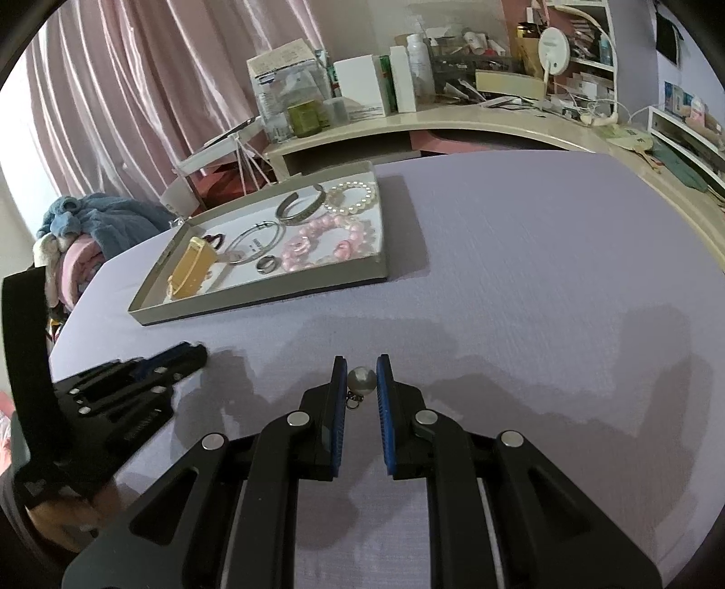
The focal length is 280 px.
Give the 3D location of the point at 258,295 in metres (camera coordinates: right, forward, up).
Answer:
(-0.084, 0.219, 0.000)

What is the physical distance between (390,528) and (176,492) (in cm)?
10.3

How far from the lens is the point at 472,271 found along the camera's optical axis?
0.198m

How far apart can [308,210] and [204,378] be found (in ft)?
0.660

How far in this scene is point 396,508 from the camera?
108 mm

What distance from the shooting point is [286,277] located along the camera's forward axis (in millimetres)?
203

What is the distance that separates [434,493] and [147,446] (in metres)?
0.230

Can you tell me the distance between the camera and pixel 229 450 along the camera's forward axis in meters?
0.065

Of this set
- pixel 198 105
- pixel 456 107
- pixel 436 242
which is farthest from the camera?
pixel 198 105

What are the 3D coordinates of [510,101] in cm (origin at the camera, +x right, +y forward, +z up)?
(42.4, 57.3, 55.1)

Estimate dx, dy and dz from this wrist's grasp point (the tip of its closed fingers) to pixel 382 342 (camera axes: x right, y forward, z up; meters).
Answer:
(0.012, 0.048, 0.006)

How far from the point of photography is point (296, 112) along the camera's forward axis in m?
0.594

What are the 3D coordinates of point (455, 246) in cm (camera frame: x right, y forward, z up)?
(7.7, 22.0, 4.0)

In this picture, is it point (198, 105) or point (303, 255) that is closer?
point (303, 255)

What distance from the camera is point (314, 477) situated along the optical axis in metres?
0.067

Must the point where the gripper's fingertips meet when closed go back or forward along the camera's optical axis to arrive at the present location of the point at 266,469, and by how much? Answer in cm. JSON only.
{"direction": "back", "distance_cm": 7.1}

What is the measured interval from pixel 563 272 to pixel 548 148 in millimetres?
465

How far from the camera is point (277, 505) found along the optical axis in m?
0.048

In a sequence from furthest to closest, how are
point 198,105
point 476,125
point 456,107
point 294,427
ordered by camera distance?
point 198,105 → point 456,107 → point 476,125 → point 294,427

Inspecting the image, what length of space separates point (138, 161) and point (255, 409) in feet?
4.306

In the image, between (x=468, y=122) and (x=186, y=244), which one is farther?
(x=468, y=122)

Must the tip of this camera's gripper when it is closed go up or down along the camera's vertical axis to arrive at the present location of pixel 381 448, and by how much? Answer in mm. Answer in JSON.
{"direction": "down", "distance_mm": 45}

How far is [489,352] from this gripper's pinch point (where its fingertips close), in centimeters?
7.9

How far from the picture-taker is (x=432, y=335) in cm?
17.1

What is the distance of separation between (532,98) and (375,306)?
0.852 metres

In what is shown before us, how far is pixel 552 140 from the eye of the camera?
39.7 centimetres
